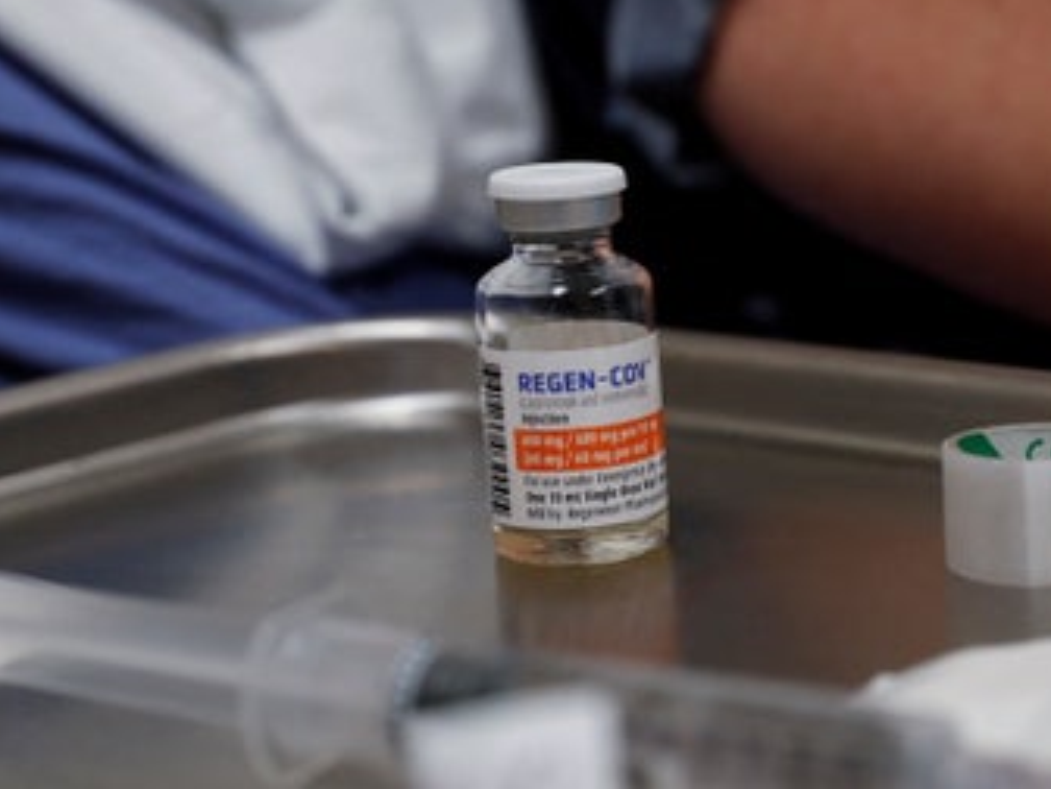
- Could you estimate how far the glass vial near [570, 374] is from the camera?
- Roughly 49 centimeters.
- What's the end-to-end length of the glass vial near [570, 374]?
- Roughly 5 centimeters.
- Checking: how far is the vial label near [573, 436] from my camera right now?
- Roughly 49 centimeters.
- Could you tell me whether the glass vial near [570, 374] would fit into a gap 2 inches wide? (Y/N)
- Y.
